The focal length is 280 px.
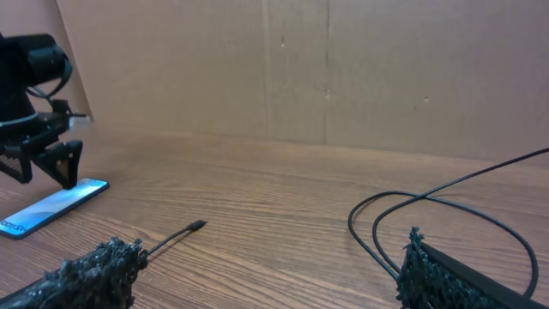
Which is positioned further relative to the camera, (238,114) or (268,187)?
(238,114)

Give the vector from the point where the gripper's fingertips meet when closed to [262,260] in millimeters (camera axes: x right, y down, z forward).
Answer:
(-11, 97, 248)

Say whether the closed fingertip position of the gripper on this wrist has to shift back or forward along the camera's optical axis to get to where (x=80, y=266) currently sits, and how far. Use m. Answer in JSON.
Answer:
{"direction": "back", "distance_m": 0.025}

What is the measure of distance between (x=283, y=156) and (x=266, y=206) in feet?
0.604

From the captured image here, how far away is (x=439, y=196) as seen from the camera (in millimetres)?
436

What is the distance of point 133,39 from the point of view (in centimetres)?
76.5

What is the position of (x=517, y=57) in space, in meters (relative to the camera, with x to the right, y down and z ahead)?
(0.407, -0.159, 0.458)

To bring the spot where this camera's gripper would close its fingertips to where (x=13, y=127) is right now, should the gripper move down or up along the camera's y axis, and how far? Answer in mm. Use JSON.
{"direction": "up", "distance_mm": 71}

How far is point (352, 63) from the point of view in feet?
1.853

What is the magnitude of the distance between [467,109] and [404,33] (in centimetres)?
18.4

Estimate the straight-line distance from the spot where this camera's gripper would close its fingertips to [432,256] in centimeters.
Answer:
4.9

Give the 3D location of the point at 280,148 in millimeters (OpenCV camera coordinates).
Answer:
(19, -12, 654)

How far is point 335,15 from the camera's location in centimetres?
54.3

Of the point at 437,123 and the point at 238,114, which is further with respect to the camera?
the point at 238,114

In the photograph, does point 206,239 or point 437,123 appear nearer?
point 206,239

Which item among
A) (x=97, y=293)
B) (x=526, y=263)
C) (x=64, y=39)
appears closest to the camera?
(x=97, y=293)

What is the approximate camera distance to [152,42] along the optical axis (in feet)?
2.437

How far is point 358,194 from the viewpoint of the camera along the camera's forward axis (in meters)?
0.457

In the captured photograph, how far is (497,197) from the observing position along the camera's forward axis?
42.0cm

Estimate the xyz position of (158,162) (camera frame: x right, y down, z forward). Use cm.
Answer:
(-25.6, 2.1, 62.5)

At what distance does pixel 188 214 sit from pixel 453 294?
0.414 meters

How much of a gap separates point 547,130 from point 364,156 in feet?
1.007

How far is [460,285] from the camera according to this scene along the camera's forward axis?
0.068 metres

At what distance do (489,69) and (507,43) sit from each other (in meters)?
0.045

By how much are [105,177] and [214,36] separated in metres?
0.399

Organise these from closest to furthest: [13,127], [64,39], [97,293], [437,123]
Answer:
1. [97,293]
2. [13,127]
3. [437,123]
4. [64,39]

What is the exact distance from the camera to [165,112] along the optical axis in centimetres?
82.1
